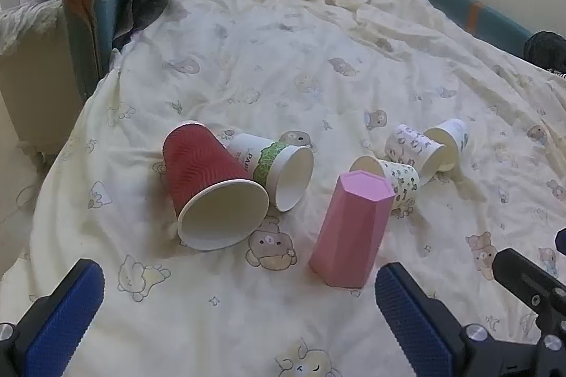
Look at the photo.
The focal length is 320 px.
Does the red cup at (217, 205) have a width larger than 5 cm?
Yep.
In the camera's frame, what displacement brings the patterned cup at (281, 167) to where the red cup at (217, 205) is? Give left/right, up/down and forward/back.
5.9 cm to the left; 3.3 cm down; 2.9 cm back.
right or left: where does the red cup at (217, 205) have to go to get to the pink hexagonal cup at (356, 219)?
Right.
